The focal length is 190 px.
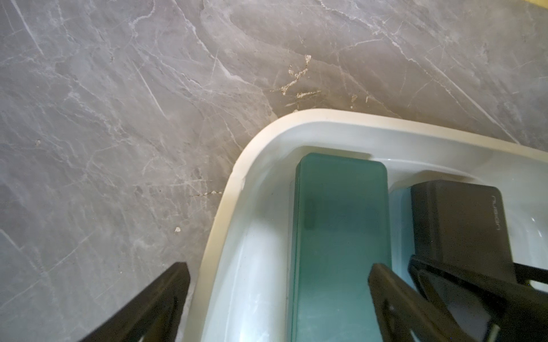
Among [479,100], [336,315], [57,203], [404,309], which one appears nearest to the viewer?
[404,309]

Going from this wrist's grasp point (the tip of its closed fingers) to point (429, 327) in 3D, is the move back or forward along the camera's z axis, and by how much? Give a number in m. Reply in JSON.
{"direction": "back", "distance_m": 0.035}

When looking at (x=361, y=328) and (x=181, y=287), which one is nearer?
(x=181, y=287)

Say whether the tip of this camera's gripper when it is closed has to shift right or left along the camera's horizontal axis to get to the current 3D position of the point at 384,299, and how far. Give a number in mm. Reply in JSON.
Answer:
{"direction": "right", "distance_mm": 47}

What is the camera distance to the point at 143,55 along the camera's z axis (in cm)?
19.6

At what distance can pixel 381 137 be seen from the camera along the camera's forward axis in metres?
0.138

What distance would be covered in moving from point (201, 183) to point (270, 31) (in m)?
0.182

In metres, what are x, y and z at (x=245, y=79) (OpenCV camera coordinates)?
(-0.033, -0.088, 0.208)

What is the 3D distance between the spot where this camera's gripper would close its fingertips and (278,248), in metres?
0.085

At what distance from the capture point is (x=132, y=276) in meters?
0.156

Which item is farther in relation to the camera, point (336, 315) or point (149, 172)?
point (149, 172)

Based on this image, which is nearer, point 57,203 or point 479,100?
point 57,203

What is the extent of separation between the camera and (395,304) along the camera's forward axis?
0.251 ft

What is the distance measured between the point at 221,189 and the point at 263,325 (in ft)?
0.377

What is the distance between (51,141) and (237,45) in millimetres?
193

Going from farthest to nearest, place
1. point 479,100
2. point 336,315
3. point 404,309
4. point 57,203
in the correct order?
point 479,100 > point 57,203 > point 336,315 > point 404,309

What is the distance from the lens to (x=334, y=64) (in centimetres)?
23.1

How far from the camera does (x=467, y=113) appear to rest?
0.248 meters

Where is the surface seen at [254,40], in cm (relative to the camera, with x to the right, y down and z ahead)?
(-2.5, -13.6, 22.0)

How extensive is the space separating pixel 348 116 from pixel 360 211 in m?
0.067

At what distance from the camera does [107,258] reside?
0.156m

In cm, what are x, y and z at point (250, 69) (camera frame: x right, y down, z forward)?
(-2.8, -9.9, 21.2)

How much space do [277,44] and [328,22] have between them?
0.077 meters

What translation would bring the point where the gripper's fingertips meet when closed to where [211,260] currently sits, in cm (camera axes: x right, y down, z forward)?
(-3.2, -0.6, 0.0)

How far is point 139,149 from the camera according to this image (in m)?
0.177

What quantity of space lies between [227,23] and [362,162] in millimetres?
207

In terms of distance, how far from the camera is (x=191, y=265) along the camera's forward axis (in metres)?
0.164
